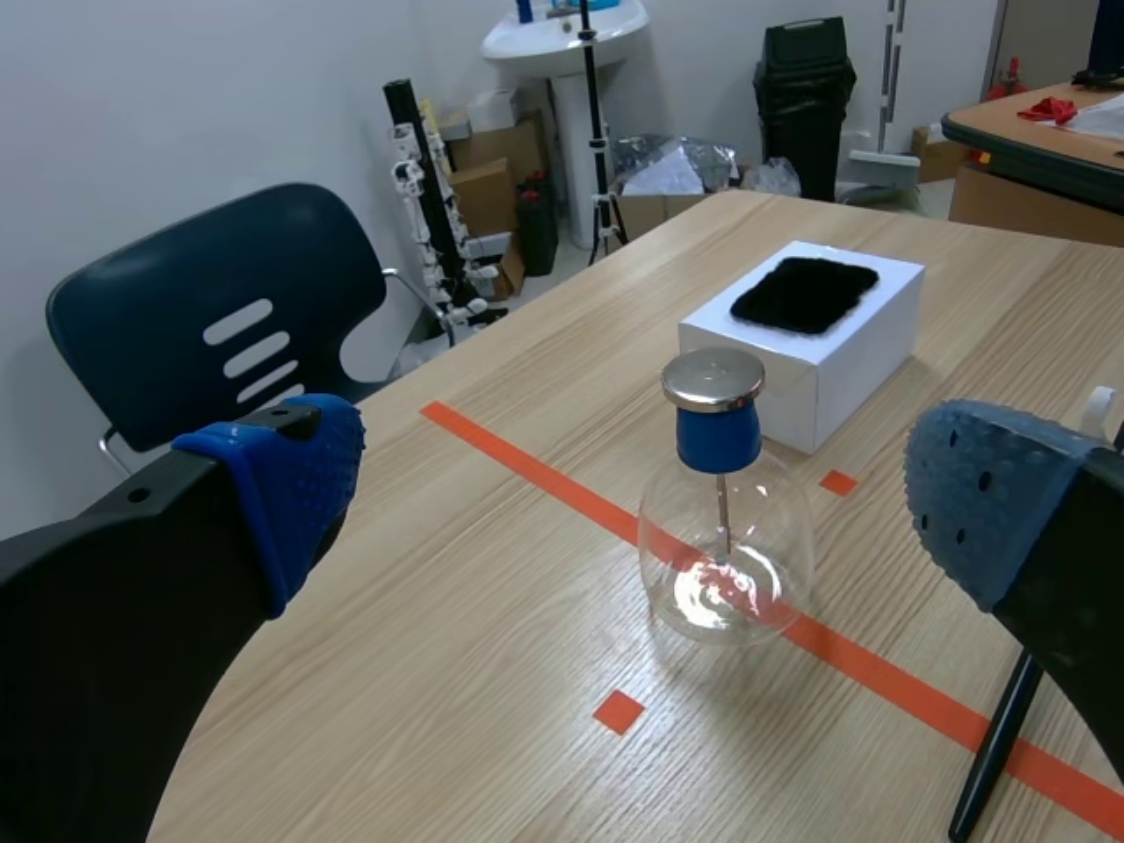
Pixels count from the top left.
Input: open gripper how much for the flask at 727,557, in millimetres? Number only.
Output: 82
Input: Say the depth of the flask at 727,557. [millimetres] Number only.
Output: 339
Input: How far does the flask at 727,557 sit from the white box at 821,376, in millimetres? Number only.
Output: 174
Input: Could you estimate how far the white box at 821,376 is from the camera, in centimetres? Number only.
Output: 45.3
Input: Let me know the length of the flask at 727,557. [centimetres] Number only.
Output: 15.6
